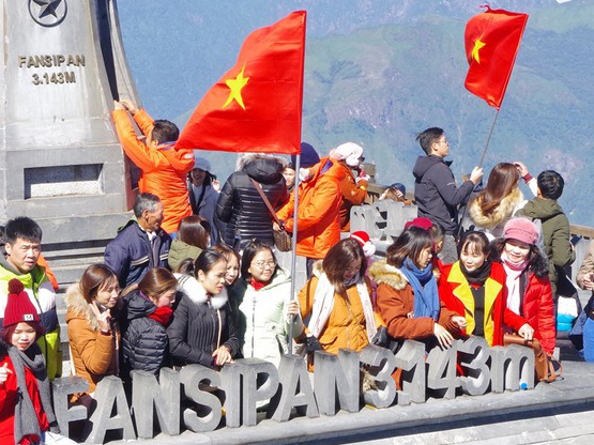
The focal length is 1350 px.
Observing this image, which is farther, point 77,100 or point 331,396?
point 77,100

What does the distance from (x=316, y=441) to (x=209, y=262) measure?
1532mm

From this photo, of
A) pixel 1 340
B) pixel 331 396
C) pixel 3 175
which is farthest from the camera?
pixel 3 175

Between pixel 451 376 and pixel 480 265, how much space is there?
0.82m

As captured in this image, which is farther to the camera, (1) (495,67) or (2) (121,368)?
(1) (495,67)

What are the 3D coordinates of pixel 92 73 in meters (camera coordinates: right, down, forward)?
(-1.78, -1.30, 11.69)

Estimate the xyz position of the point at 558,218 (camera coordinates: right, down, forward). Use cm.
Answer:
(218, -3, 1132)

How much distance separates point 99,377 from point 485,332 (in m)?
3.08

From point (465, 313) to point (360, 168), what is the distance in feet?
13.0

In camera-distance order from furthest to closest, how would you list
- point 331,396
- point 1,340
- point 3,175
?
point 3,175 → point 331,396 → point 1,340

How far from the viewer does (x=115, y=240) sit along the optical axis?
10184mm

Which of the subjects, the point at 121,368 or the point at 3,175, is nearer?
the point at 121,368

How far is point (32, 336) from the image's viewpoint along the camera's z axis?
25.8 feet

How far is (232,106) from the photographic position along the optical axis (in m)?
9.72

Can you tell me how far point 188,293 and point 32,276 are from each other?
1017mm

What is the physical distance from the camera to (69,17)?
11486 millimetres

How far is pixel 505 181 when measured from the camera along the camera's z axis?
36.1 feet

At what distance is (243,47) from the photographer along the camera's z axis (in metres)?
9.75

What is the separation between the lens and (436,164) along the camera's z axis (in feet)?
39.3

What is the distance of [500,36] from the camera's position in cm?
1236

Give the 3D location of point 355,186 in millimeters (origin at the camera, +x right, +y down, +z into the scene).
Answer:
(535, -326, 12284)

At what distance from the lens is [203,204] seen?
12452 millimetres

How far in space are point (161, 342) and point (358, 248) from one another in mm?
1528
